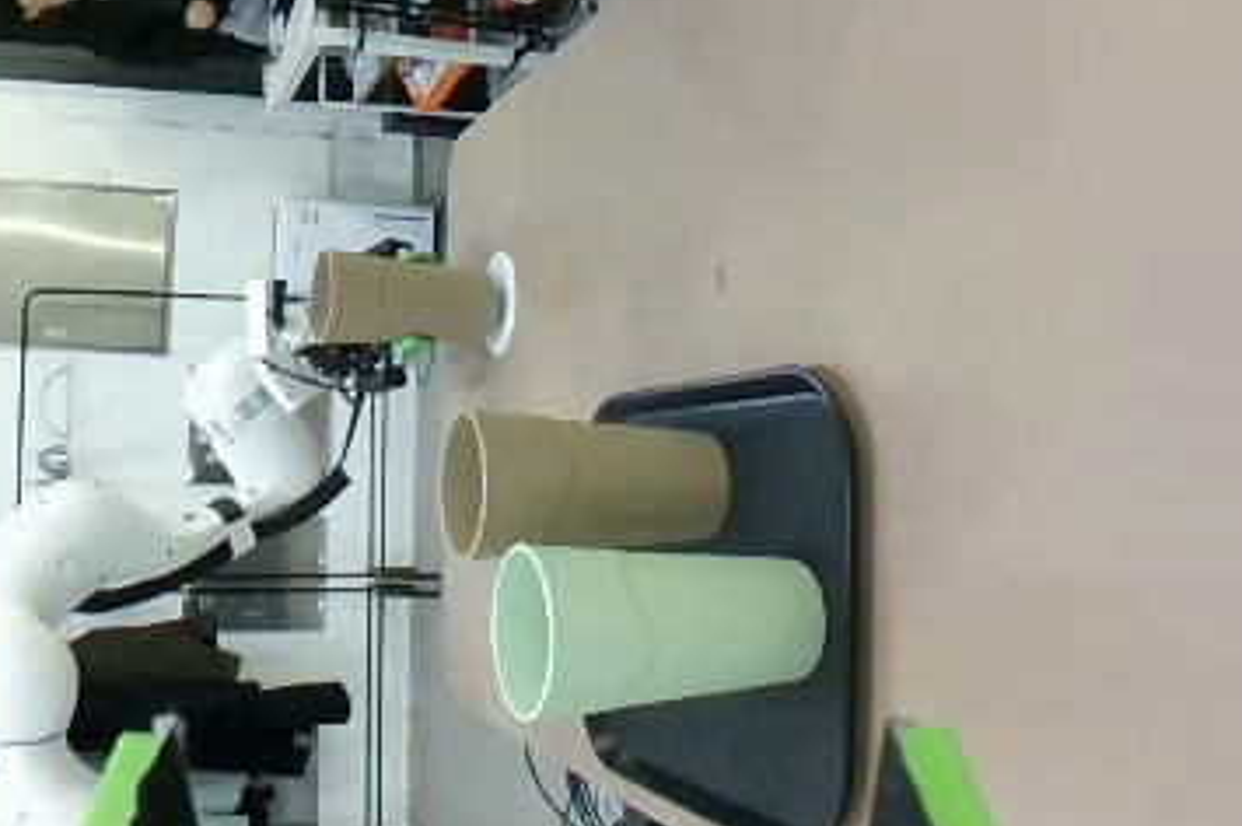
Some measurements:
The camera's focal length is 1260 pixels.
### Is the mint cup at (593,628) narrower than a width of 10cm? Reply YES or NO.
YES

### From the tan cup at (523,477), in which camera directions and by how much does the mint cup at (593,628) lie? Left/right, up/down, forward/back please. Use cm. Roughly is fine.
Right by 3cm, then down by 6cm, then back by 10cm

